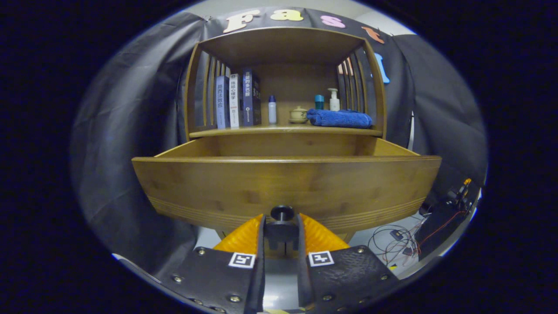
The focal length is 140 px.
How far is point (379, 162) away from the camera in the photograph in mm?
135

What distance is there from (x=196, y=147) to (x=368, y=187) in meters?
0.372

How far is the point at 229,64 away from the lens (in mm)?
481

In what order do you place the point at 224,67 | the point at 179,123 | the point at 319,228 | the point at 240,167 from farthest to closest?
the point at 179,123
the point at 224,67
the point at 240,167
the point at 319,228

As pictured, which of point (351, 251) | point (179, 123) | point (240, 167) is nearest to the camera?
point (351, 251)

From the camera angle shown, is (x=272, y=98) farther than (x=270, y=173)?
Yes

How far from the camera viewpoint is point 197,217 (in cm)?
17.3

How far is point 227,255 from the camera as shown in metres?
0.062

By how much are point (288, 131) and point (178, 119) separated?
2.304 ft

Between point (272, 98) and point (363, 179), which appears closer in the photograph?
point (363, 179)

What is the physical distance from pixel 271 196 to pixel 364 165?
0.358ft

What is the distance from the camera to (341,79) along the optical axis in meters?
0.523

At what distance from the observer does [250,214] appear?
0.162 metres

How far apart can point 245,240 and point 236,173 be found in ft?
0.260

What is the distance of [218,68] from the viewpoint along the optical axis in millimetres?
411

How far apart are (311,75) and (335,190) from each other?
25.99 inches

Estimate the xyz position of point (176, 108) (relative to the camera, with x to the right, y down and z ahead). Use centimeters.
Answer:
(-60.2, -35.4, 59.2)

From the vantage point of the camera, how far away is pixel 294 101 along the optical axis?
0.604 meters

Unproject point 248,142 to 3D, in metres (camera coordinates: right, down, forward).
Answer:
(-0.102, -0.072, 0.424)

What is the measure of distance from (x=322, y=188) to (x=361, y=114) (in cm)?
34.3

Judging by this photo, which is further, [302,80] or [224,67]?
[302,80]

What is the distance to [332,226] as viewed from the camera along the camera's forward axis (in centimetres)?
16.7

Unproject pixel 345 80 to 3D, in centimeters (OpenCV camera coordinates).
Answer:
(27.4, -40.8, 46.8)
